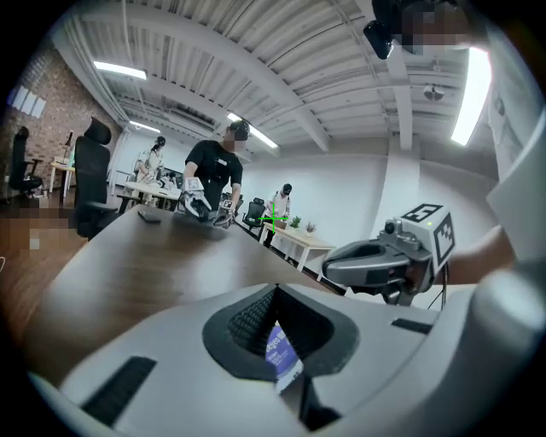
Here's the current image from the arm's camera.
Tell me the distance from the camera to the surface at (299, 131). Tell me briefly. It's about 2.70 meters away.
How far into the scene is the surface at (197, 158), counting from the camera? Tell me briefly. The surface at (197, 158) sits about 0.81 meters away.
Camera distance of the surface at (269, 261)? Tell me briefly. It's 0.63 meters away.
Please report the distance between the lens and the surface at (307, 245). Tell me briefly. I'd estimate 1.65 meters.
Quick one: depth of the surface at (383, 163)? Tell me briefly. 1.83 meters from the camera.
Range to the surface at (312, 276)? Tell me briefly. About 2.48 meters.
